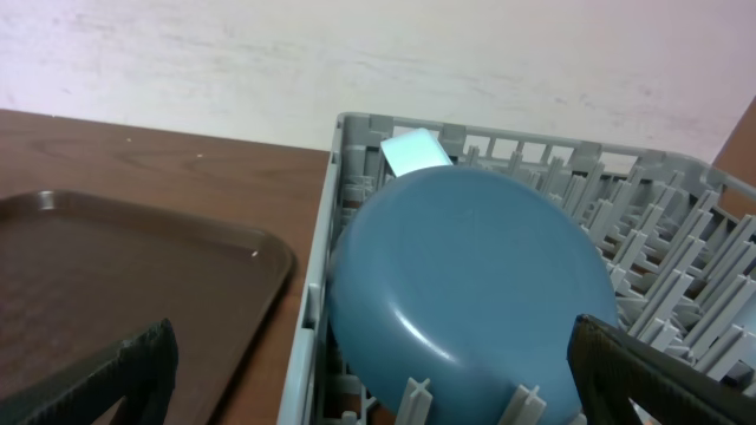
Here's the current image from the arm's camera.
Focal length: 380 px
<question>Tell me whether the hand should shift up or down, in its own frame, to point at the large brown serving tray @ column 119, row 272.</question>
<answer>Down</answer>
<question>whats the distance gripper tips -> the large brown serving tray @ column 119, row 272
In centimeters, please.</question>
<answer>Approximately 32.0 centimeters</answer>
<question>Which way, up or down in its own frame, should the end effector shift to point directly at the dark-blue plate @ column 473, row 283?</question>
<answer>Down</answer>
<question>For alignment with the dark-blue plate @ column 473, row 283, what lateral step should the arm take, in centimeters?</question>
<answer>5.5 centimeters to the right</answer>
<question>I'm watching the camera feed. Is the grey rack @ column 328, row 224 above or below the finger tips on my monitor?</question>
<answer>Above</answer>
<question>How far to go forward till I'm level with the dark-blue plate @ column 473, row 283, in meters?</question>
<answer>Approximately 0.109 meters</answer>
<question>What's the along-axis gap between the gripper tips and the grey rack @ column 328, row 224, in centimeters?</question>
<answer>Approximately 16.4 centimeters</answer>
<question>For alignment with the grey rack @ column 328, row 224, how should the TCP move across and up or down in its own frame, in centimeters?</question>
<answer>3.2 centimeters to the left, then 4.7 centimeters down</answer>
